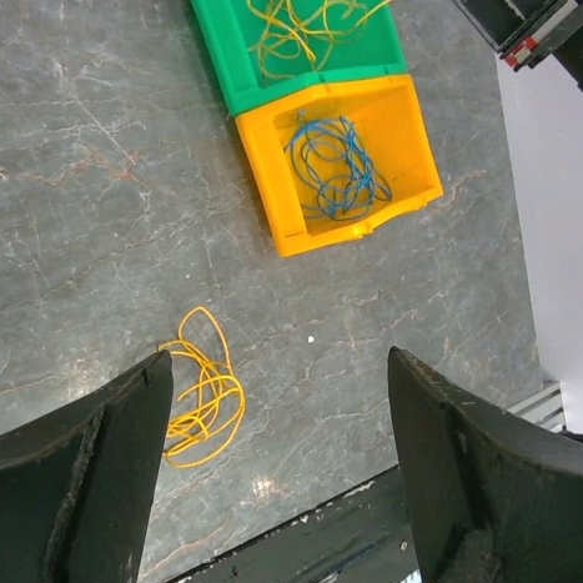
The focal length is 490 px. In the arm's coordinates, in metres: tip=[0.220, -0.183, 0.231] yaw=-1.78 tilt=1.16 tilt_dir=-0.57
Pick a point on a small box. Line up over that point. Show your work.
Small box: pixel (232, 28)
Where the gripper would land: (70, 375)
Offset right in the image ≈ 0.088 m
Offset up in the image ≈ 0.264 m
Image right, in the arm's axes = (cos(yaw), sin(yaw)) = (cos(-1.78), sin(-1.78)) = (-0.208, -0.978)
Image up, in the arm's axes = (-sin(yaw), cos(yaw)) = (0.978, -0.208)
Move = offset right × image right + offset up × image up = 0.088 × (-0.208, -0.978) + 0.264 × (0.978, -0.208) = (0.240, -0.141) m
New position = tip + move = (0.220, -0.183) + (0.240, -0.141) = (0.460, -0.324) m
Distance to move = √(0.240² + (-0.141)²) = 0.278 m
Lined up to begin with (within 0.02 m)? 0.278 ≥ 0.02, so no
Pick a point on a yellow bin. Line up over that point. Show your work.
Yellow bin: pixel (382, 106)
Where the gripper would land: (70, 375)
Offset right in the image ≈ 0.257 m
Offset up in the image ≈ 0.258 m
Image right, in the arm's axes = (cos(yaw), sin(yaw)) = (cos(-1.78), sin(-1.78)) = (-0.208, -0.978)
Image up, in the arm's axes = (-sin(yaw), cos(yaw)) = (0.978, -0.208)
Move = offset right × image right + offset up × image up = 0.257 × (-0.208, -0.978) + 0.258 × (0.978, -0.208) = (0.199, -0.305) m
New position = tip + move = (0.220, -0.183) + (0.199, -0.305) = (0.419, -0.488) m
Distance to move = √(0.199² + (-0.305)²) = 0.364 m
Lined up to begin with (within 0.02 m)? 0.364 ≥ 0.02, so no
